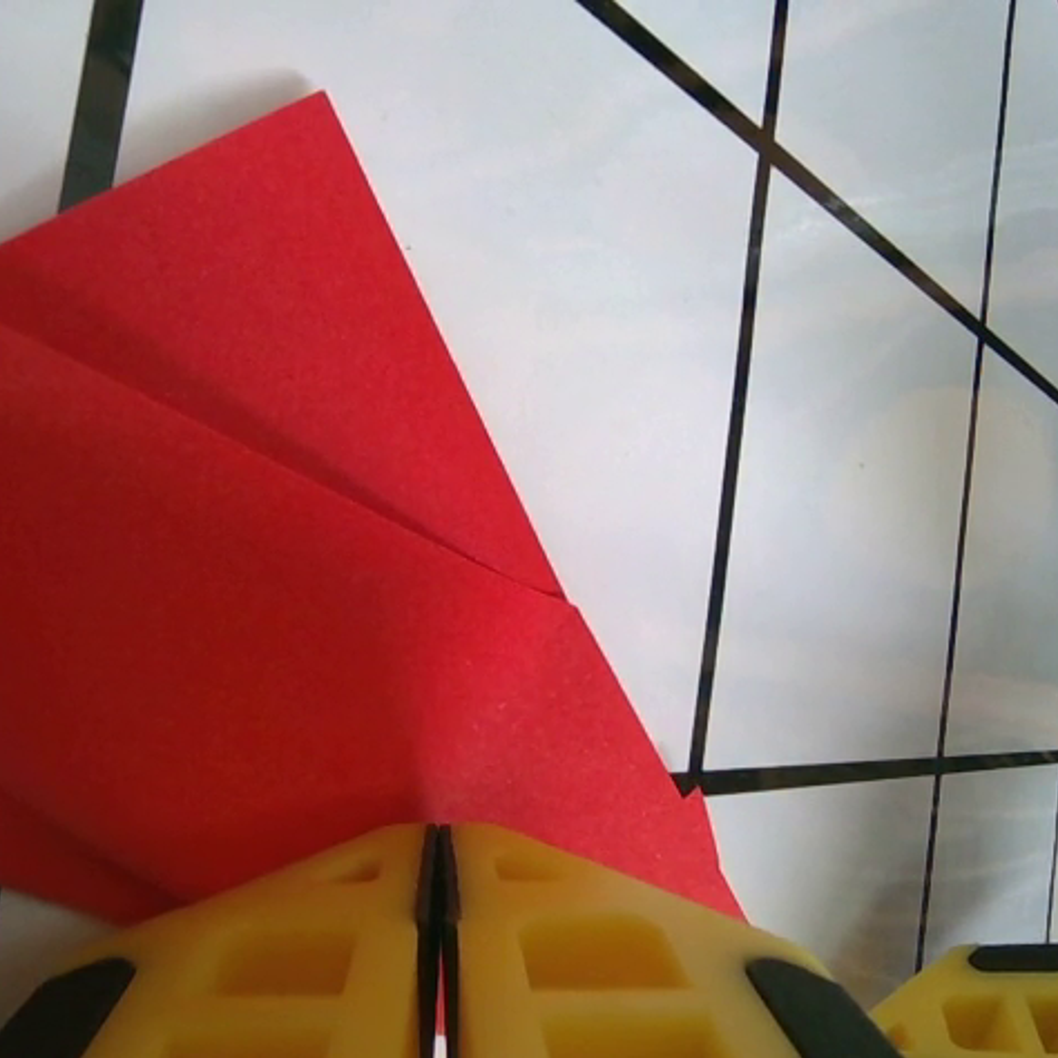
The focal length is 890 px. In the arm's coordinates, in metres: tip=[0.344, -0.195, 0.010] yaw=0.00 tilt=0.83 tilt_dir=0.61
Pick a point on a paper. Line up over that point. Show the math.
Paper: pixel (155, 536)
Going straight down, the gripper lands at: (414, 851)
Error right in the picture ≈ -0.031 m
Error up in the picture ≈ 0.035 m
Picture right, in the arm's axes = (cos(yaw), sin(yaw)) = (cos(0.00), sin(0.00)) = (1.000, 0.000)
Picture up, in the arm's axes = (-sin(yaw), cos(yaw)) = (0.000, 1.000)
Move = error right · picture right + error up · picture up = -0.031 · (1.000, 0.000) + 0.035 · (0.000, 1.000) = (-0.031, 0.035) m
Goal = tip + move = (0.344, -0.195) + (-0.031, 0.035) = (0.313, -0.160) m
Distance to move = √((-0.031)² + 0.035²) = 0.047 m
Lined up already (within 0.02 m)? 0.047 ≥ 0.02, so no
